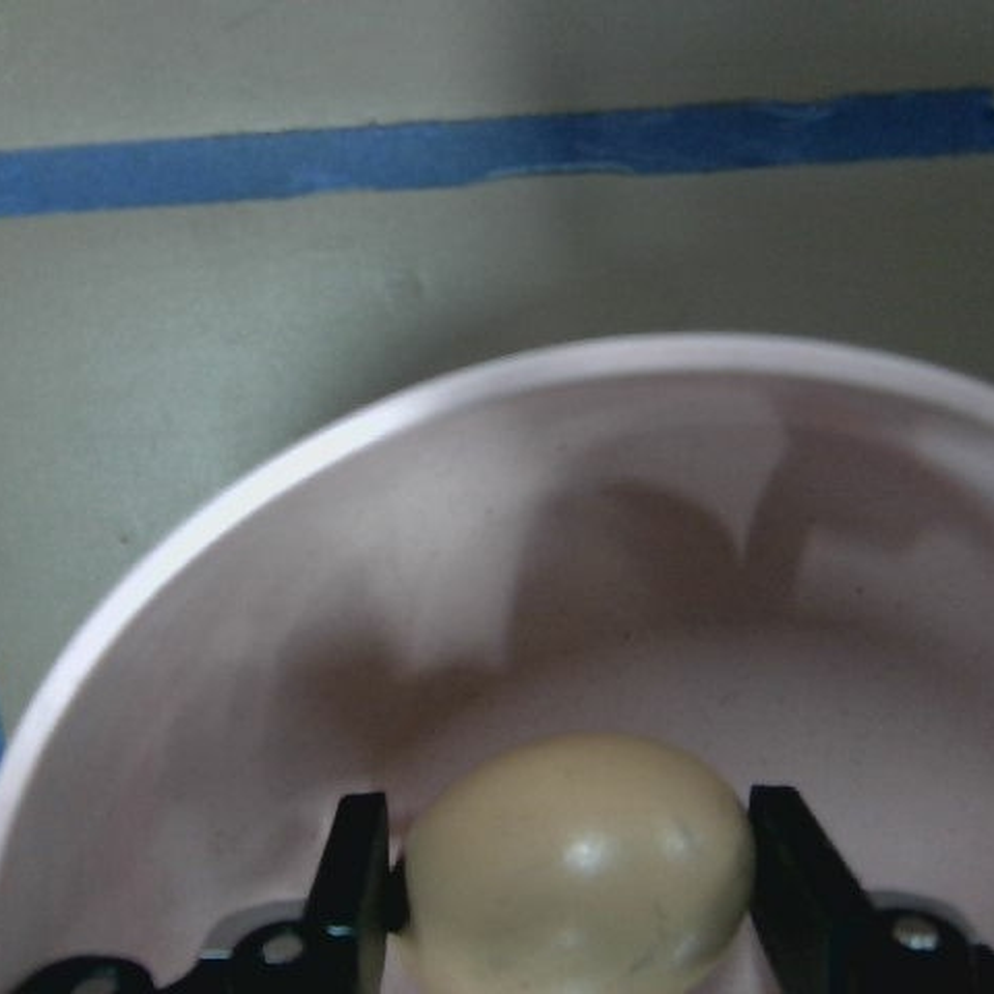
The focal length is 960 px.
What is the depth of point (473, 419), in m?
0.138
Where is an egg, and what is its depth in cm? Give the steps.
Location: (582, 868)
Endpoints: (404, 863), (752, 863)
Span in the image = 752 − 404 = 348 px
Physical span ≈ 5.1 cm
Depth = focal length × physical span ÷ span in the image = 960 × 5.1 ÷ 348 = 14.1 cm
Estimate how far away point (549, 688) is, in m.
0.164
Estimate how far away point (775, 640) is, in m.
0.159
